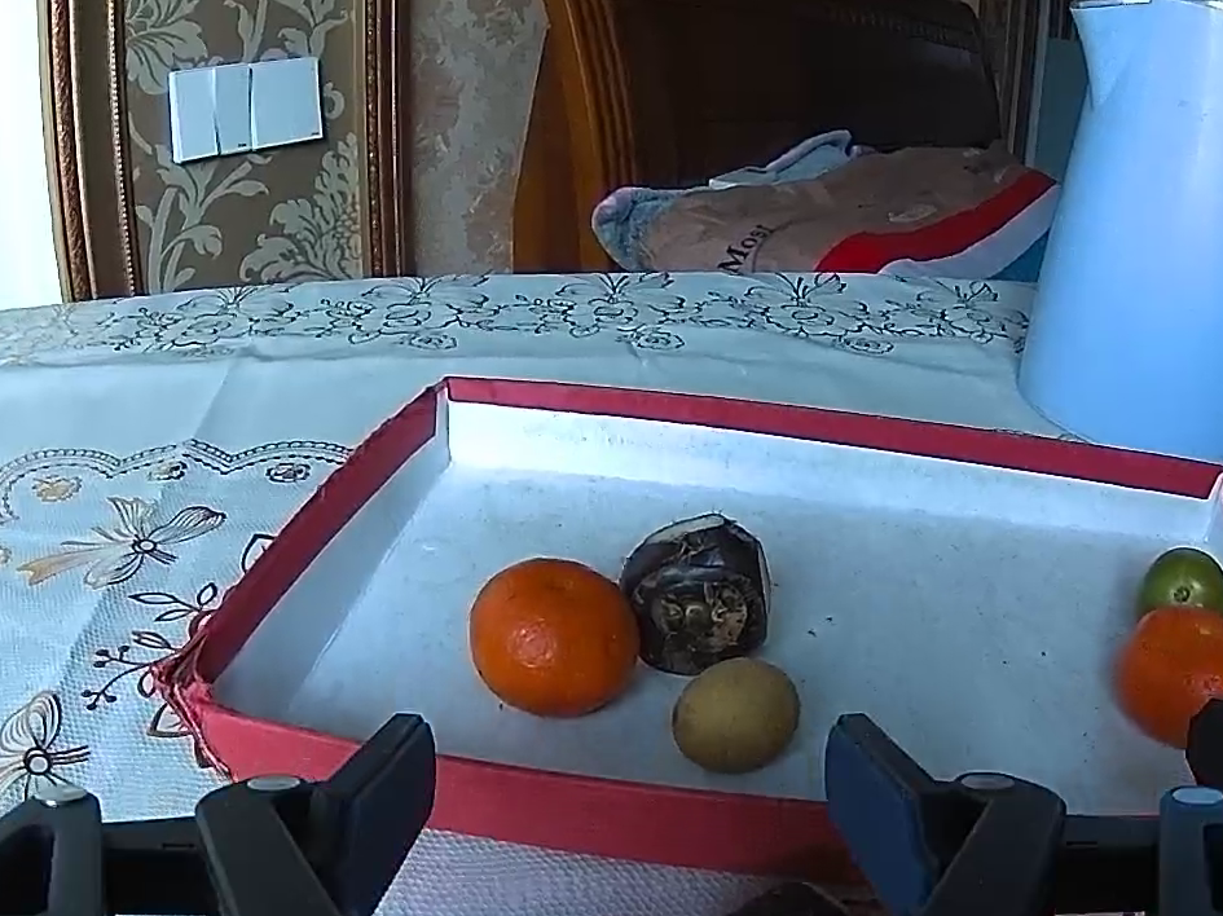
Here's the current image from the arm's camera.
Trading the positions of the tan round fruit at (731, 723) and the kettle at (1184, 285), which of them, the tan round fruit at (731, 723) or the kettle at (1184, 285), moves to the left?
=> the kettle
Turn the image a quarter turn counterclockwise. Which of the green fruit at (1184, 577) or the tan round fruit at (731, 723) would then be further left?
=> the green fruit
Viewing this photo on a small screen that starts at the top and scrolls down, which of the kettle at (1184, 285) or the green fruit at (1184, 577) comes into view first?
=> the kettle
Suppose the image is mirrored so that its top and bottom trade places. Is the kettle at (1184, 285) then on the right or left side?
=> right
Is the tan round fruit at (731, 723)'s pixel column index in the image higher than the green fruit at (1184, 577)'s?
=> no
Rotate this image 180 degrees: would the kettle at (1184, 285) then appear lower than the tan round fruit at (731, 723)?
=> yes
